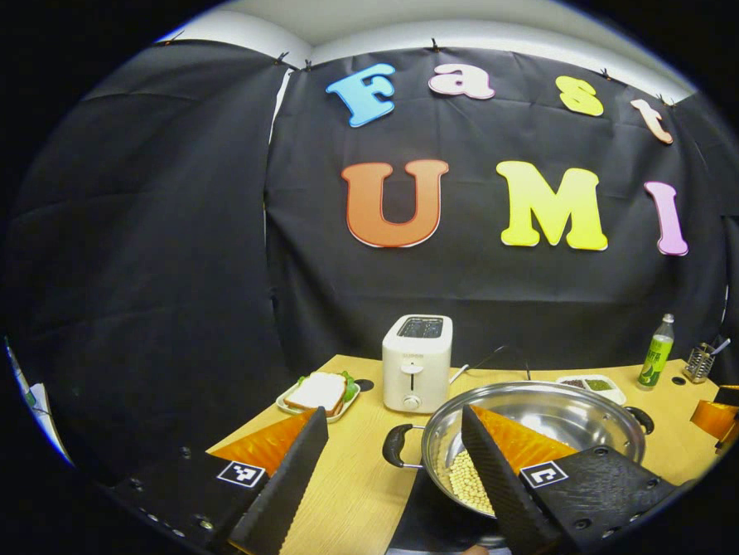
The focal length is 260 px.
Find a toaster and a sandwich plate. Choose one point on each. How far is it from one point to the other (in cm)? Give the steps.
Toaster: pixel (417, 362), depth ≈ 40.8 cm
Sandwich plate: pixel (317, 393), depth ≈ 41.8 cm
Gap across the image ≈ 18.6 cm
Depth gap = 41.8 - 40.8 = 1.0 cm
Total distance = √(gap across the image² + depth gap²) = √(18.6² + 1.0²) = 18.6 cm
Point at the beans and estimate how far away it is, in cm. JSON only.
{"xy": [466, 486], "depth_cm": 20.6}
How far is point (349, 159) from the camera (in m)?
0.694
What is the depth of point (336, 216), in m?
0.722
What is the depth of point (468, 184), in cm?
66.9
